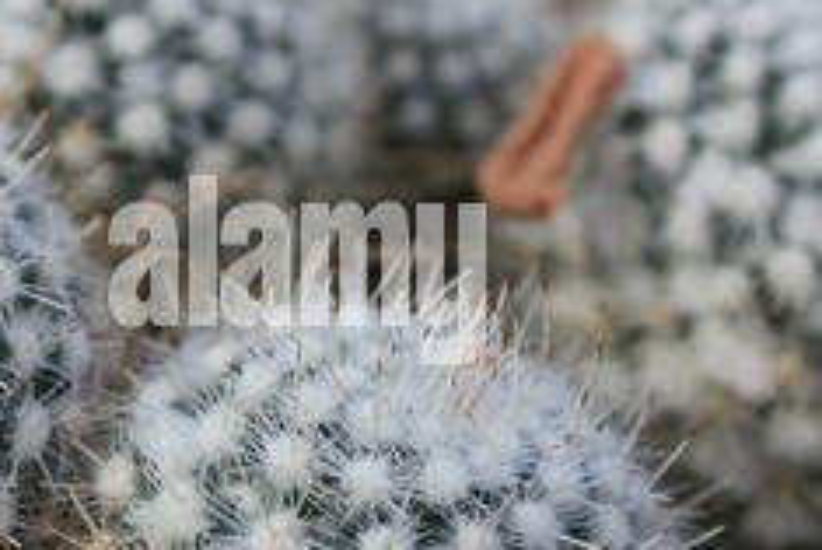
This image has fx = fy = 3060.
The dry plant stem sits 36 cm from the camera.
